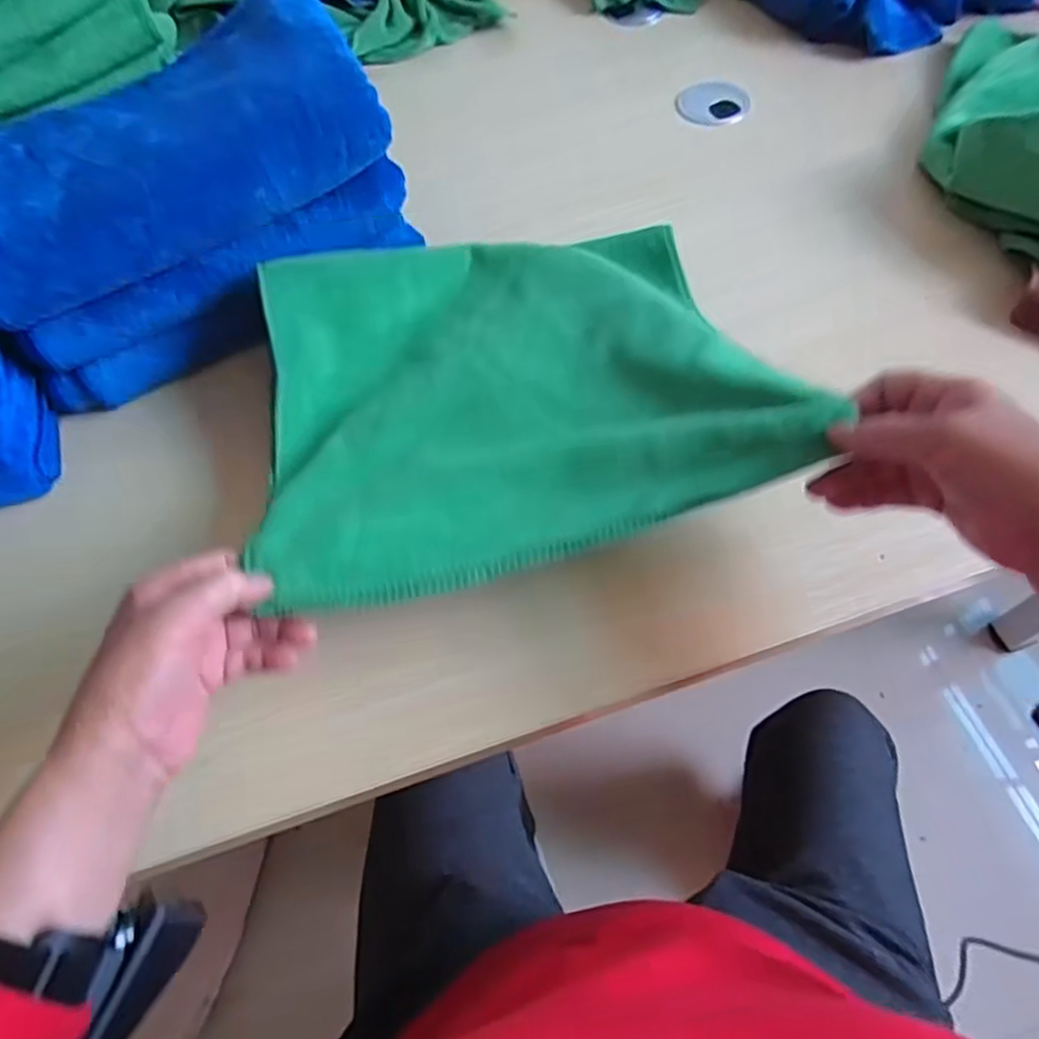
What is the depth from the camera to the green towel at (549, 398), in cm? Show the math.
Opposite edges: (270, 468), (855, 406)
Physical size parallel to the image plane ≈ 37.2 cm
Apparent size = √((855 - 270)² + (468 - 406)²) = 588 px
Focal length ≈ 690 px
Depth = focal length × physical size / apparent size = 690 × 37.2 / 588 = 43.7 cm
